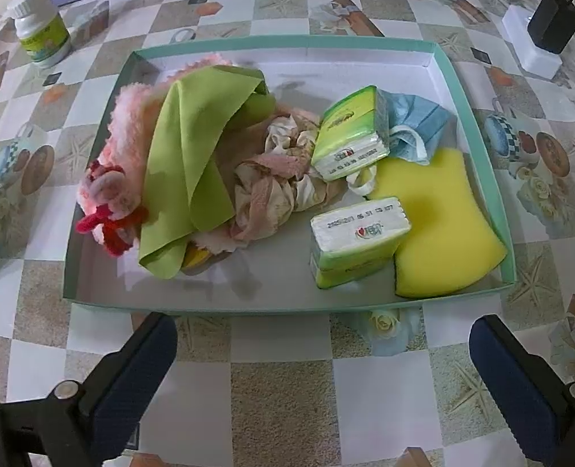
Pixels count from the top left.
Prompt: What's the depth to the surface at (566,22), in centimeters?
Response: 24.0 centimeters

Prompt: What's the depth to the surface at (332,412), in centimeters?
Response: 18.7 centimeters

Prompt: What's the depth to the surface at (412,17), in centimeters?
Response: 33.1 centimeters

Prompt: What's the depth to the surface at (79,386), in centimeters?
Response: 7.1 centimeters

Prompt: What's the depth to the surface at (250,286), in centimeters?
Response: 22.2 centimeters

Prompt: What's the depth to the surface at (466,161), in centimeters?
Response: 24.5 centimeters

